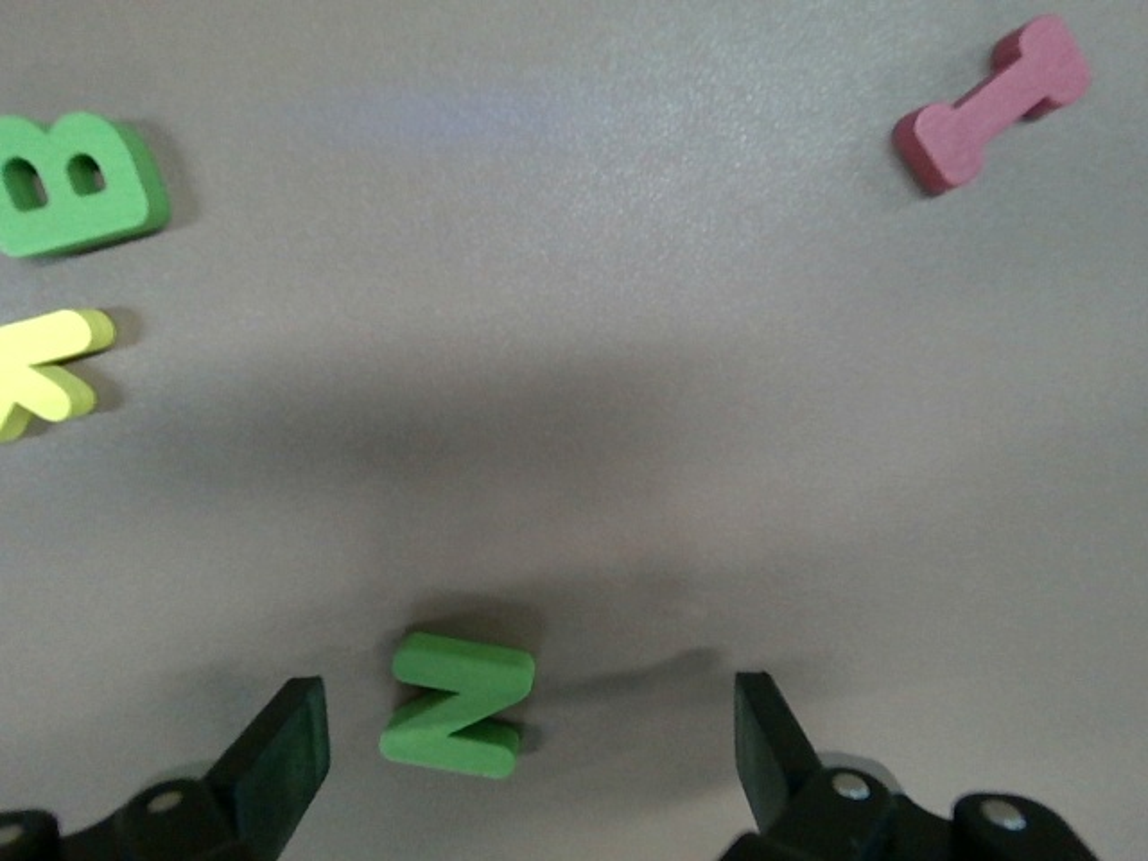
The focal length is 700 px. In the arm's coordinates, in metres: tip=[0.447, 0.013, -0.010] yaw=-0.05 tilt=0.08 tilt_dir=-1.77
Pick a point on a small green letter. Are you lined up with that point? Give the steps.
Small green letter: pixel (81, 183)
Where the gripper would land: (532, 685)
Gap right in the picture ≈ -0.085 m
Gap up in the picture ≈ 0.113 m
Picture right, in the arm's axes = (cos(yaw), sin(yaw)) = (cos(-0.05), sin(-0.05)) = (0.999, -0.050)
Picture up, in the arm's axes = (-sin(yaw), cos(yaw)) = (0.050, 0.999)
Move = gap right * picture right + gap up * picture up = -0.085 * (0.999, -0.050) + 0.113 * (0.050, 0.999) = (-0.079, 0.117) m
New position = tip + move = (0.447, 0.013) + (-0.079, 0.117) = (0.368, 0.130) m
Distance to move = sqrt((-0.079)^2 + 0.117^2) = 0.141 m
Lined up (within 0.02 m)? 0.141 >= 0.02, so no
